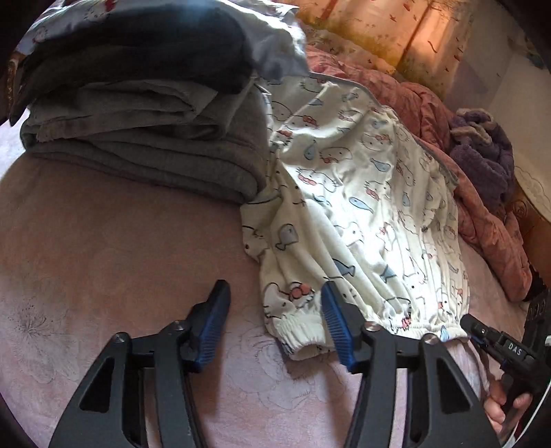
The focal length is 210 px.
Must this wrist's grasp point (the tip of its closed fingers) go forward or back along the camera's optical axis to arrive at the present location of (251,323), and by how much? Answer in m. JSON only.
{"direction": "back", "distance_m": 0.020}

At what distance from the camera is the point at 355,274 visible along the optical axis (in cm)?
14.3

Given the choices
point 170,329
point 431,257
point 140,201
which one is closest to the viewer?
point 170,329

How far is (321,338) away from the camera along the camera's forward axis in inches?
3.91

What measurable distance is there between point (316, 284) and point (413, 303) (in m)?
0.10

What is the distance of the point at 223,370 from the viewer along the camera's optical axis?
87mm

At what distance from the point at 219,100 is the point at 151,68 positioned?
5.8cm

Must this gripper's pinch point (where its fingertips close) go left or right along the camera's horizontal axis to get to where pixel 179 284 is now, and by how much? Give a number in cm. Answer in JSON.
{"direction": "left", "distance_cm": 5.4}

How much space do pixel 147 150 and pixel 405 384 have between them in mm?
260

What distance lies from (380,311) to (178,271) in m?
0.14

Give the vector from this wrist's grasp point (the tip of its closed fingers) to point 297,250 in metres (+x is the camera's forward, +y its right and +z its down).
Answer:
(0.007, 0.015, -0.022)

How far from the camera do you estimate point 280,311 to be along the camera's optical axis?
0.371 ft

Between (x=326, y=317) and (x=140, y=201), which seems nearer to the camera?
(x=326, y=317)

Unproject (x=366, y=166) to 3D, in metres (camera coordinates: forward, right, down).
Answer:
(0.265, 0.127, -0.088)

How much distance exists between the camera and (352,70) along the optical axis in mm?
467

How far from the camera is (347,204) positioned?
0.23 metres

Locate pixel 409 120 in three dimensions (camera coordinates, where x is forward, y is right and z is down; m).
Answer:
(0.550, 0.467, -0.379)

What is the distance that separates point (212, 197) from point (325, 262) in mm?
97

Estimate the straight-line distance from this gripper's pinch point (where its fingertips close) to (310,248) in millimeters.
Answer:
36

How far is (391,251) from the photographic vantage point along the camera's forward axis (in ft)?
0.63

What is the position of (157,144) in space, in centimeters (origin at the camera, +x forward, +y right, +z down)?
(12.5, -8.4, -6.1)

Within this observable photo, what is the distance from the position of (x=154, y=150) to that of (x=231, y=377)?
0.502 ft

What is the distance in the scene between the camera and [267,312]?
0.369ft

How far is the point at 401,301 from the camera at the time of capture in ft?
0.47

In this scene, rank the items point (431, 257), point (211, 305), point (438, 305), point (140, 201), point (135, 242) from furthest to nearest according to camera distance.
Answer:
point (431, 257), point (438, 305), point (140, 201), point (135, 242), point (211, 305)

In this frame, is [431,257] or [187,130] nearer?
[187,130]
